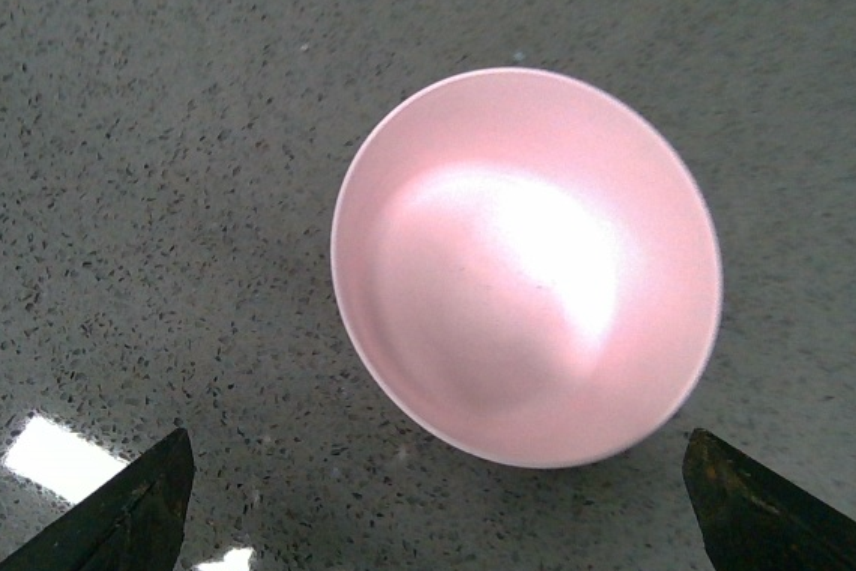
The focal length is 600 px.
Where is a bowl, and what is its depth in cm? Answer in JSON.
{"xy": [526, 269], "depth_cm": 21.7}
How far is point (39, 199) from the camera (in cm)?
19.6
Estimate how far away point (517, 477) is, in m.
0.203
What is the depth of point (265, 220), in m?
0.206
